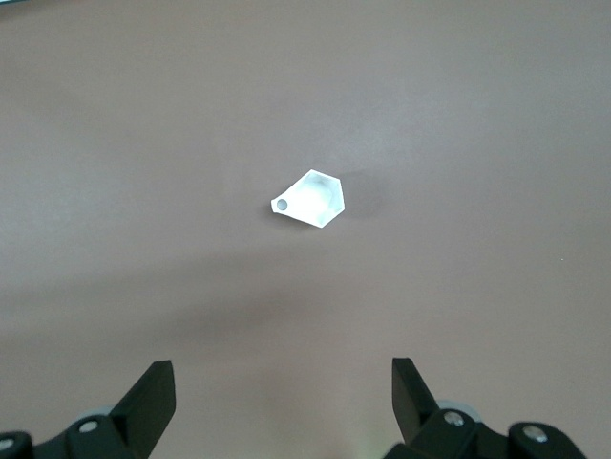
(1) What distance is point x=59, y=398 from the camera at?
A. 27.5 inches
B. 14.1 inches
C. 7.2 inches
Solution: A
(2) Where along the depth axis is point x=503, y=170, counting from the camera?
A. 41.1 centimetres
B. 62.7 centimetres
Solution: B
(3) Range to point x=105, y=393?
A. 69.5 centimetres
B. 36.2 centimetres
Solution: A
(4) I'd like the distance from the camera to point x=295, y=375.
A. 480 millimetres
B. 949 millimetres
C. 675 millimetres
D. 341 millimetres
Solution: C
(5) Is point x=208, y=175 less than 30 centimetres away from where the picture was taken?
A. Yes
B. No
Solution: B
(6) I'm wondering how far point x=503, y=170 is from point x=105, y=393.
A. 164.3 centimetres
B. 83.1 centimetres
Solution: B
